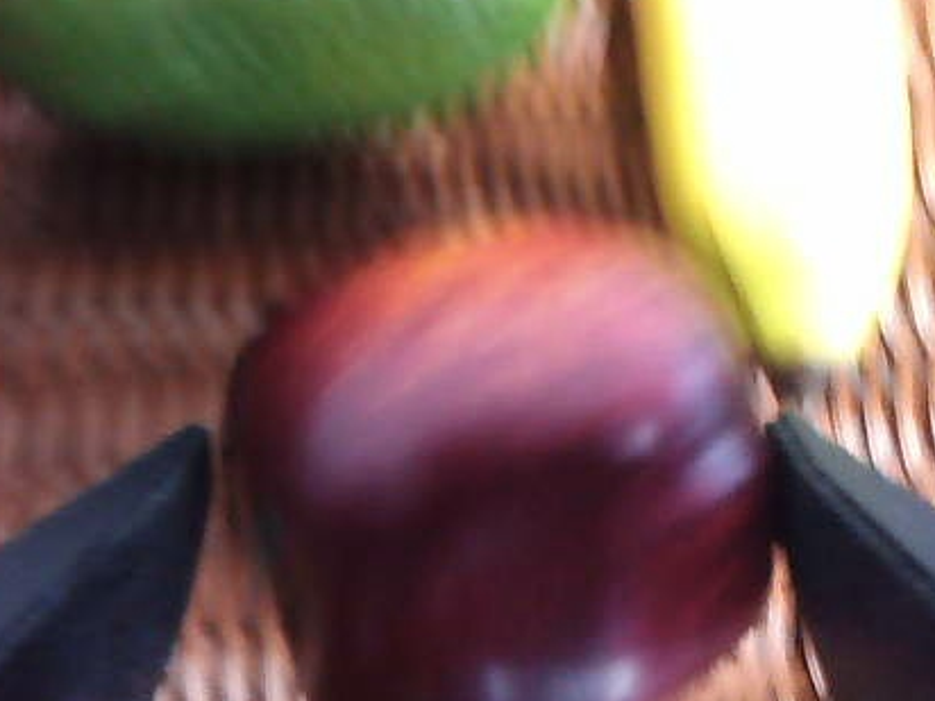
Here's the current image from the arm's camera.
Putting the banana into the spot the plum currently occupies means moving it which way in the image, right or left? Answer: left
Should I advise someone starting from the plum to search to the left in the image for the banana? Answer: no
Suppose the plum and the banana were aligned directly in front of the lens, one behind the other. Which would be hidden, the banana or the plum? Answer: the banana
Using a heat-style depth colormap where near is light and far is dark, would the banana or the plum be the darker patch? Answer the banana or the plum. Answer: the banana
